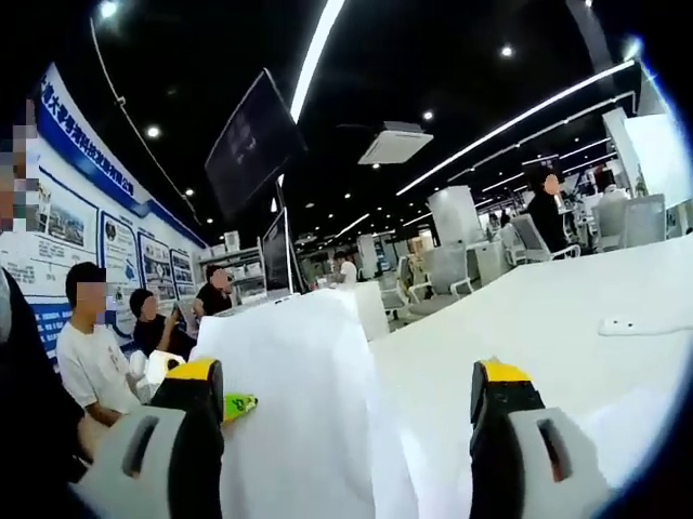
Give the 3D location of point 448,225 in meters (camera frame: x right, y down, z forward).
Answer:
(2.551, -0.943, 5.271)

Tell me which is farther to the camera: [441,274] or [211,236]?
[211,236]

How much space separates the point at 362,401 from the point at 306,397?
43mm

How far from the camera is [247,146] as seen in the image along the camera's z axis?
0.66 meters

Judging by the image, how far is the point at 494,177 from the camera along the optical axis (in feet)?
15.76

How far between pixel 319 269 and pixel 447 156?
142.69 inches

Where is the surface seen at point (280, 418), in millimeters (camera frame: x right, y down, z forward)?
(-50, 118, 138)

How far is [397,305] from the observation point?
242.2 cm

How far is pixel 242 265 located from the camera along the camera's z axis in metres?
4.70

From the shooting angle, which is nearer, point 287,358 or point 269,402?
point 269,402

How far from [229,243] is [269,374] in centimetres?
487.5

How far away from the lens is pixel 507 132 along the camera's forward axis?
318.6cm

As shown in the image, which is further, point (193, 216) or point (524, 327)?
point (193, 216)

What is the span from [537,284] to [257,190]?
0.93m

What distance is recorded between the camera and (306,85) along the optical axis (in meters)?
1.56

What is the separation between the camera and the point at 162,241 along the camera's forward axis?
2.48 m

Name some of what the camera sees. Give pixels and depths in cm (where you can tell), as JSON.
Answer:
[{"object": "monitor", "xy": [251, 141], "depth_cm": 63.4}, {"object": "person", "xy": [547, 211]}, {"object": "long white table", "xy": [541, 324]}]

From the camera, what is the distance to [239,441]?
12.4cm
